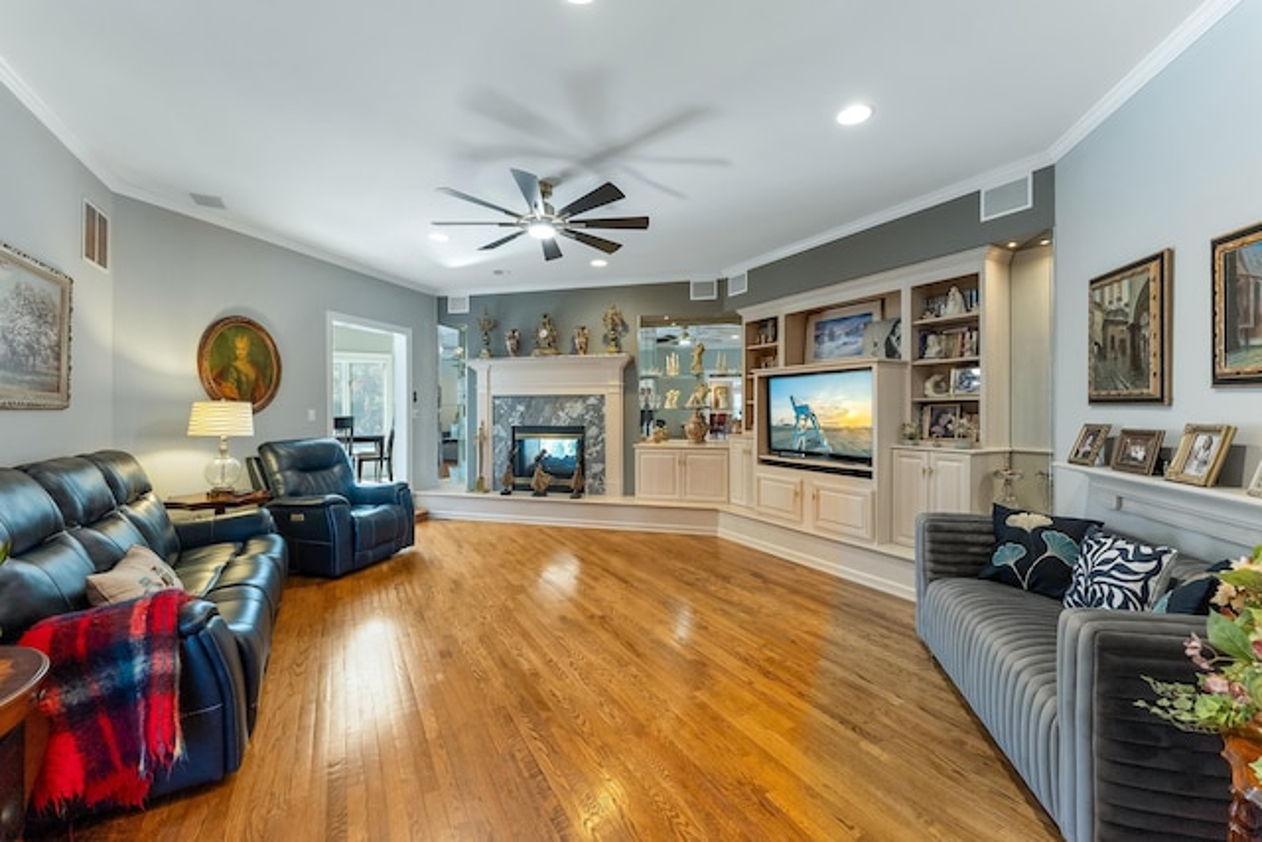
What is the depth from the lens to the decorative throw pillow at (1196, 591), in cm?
160.9
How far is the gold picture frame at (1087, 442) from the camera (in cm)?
279.3
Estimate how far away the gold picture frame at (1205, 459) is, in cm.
206.2
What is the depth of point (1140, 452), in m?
2.433
